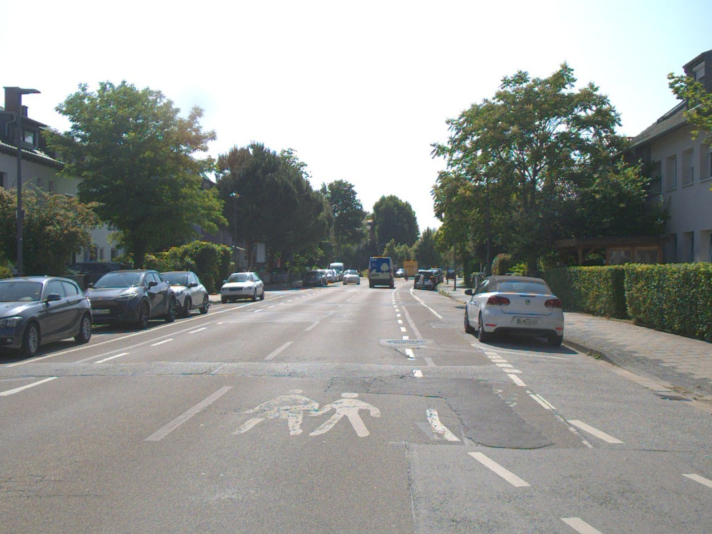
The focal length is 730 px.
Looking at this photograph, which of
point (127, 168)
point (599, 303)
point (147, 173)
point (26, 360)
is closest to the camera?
point (26, 360)

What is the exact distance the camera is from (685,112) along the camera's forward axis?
14430 millimetres

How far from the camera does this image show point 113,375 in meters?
10.6

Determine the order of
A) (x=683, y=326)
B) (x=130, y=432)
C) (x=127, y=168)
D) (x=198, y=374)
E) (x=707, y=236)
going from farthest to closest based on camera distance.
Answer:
(x=127, y=168) → (x=707, y=236) → (x=683, y=326) → (x=198, y=374) → (x=130, y=432)

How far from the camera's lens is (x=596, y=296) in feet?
77.9

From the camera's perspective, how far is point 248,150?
68879 mm

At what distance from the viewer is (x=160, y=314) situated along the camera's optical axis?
21386mm

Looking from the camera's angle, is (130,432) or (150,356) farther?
(150,356)

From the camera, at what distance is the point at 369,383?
9925mm

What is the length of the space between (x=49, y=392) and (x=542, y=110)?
28621 mm

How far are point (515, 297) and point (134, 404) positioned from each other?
30.9 feet

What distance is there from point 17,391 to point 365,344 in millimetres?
7225

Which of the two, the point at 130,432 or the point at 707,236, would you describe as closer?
the point at 130,432

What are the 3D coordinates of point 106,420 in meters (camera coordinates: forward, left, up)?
(7.07, 2.43, -1.42)

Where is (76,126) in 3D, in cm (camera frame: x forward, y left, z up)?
(3524, 1363, 654)

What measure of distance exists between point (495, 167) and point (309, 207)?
3406 cm

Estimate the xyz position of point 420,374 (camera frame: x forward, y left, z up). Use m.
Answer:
(10.70, -0.94, -1.49)

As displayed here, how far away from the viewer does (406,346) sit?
564 inches

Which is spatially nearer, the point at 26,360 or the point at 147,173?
the point at 26,360

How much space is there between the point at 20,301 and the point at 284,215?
52522mm

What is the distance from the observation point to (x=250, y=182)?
215ft

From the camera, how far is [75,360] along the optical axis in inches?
490

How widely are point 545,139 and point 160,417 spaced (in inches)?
1135
